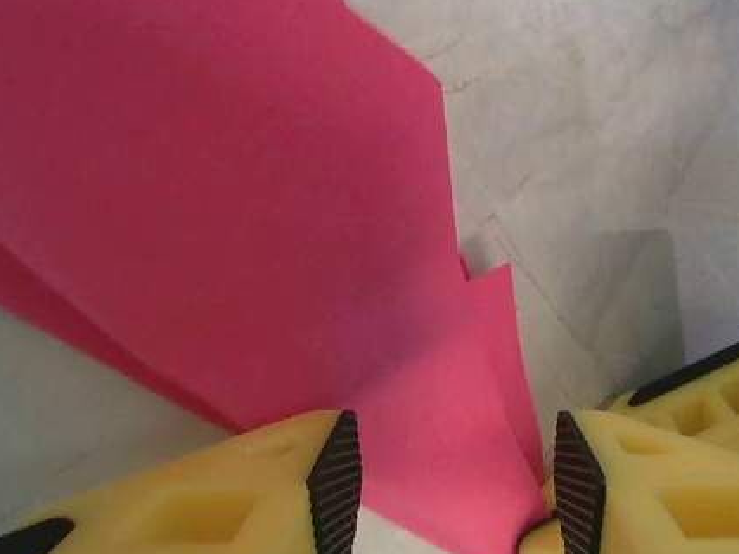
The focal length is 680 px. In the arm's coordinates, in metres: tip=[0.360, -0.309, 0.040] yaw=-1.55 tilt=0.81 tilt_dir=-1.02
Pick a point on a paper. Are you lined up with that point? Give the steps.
Paper: pixel (167, 151)
Going straight down, the gripper lands at: (384, 409)
Offset right in the image ≈ -0.031 m
Offset up in the image ≈ 0.041 m
Image right, in the arm's axes = (cos(yaw), sin(yaw)) = (cos(-1.55), sin(-1.55)) = (0.021, -1.000)
Image up, in the arm's axes = (-sin(yaw), cos(yaw)) = (1.000, 0.021)
Move = offset right × image right + offset up × image up = -0.031 × (0.021, -1.000) + 0.041 × (1.000, 0.021) = (0.040, 0.032) m
Target = tip + move = (0.360, -0.309) + (0.040, 0.032) = (0.400, -0.277) m
Distance to move = √(0.040² + 0.032²) = 0.051 m
Lined up (within 0.02 m)? 0.051 ≥ 0.02, so no
